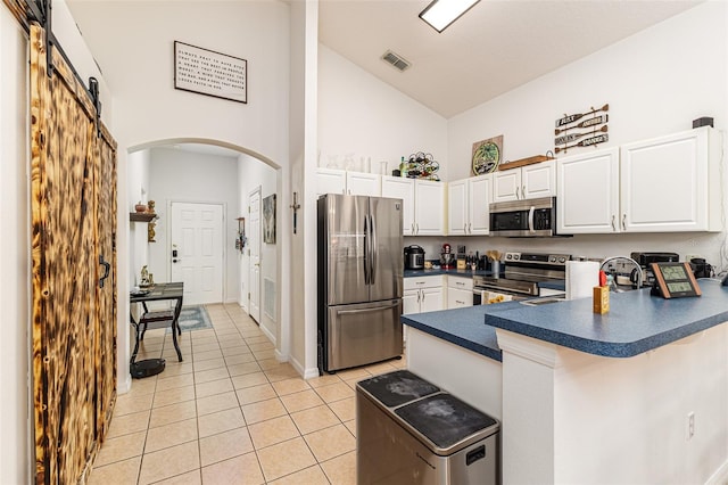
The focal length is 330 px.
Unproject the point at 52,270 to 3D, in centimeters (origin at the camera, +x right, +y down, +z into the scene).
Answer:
(-124, 11, 130)

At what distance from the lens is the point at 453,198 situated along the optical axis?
452cm

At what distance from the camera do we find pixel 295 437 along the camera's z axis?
2.27m

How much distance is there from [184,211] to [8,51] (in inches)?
232

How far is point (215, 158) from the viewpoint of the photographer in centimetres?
678

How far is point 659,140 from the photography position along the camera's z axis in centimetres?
261

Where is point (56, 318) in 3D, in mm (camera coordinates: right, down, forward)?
(-1256, 309, 1333)

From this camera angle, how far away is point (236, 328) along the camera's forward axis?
509cm

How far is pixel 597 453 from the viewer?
1131mm

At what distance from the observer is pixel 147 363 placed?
11.2 ft

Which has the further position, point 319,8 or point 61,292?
point 319,8

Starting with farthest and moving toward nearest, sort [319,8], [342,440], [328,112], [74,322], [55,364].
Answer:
[328,112], [319,8], [342,440], [74,322], [55,364]

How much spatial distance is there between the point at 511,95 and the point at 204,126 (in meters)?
3.63

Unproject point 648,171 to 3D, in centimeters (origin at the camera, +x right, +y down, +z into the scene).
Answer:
(233, -58, 267)

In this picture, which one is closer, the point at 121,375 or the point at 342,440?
the point at 342,440

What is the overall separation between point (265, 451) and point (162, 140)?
9.14 ft

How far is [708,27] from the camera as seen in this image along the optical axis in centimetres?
259

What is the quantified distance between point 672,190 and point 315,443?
327cm

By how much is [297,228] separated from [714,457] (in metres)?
3.36

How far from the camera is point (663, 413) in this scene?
1.42m

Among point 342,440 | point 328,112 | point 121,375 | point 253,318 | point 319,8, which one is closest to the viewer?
point 342,440

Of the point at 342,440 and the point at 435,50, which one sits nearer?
the point at 342,440

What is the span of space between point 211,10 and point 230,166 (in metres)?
3.96
